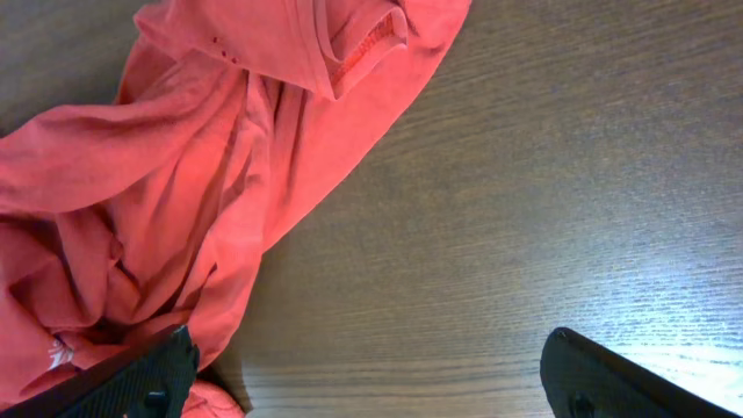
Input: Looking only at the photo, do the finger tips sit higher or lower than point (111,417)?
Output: In the photo, the finger tips appear higher than point (111,417).
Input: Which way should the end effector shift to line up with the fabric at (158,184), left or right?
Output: From the hand's current position, the fabric at (158,184) is to the left.
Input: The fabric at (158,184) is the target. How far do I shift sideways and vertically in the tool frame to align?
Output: The sideways and vertical offset from the gripper's axis to the fabric at (158,184) is 0.154 m to the left and 0.026 m down.
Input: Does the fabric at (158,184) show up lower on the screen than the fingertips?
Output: No.
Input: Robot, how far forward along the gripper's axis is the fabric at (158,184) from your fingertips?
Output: The fabric at (158,184) lies ahead of the gripper tips, along the gripper axis, by 0.182 m.
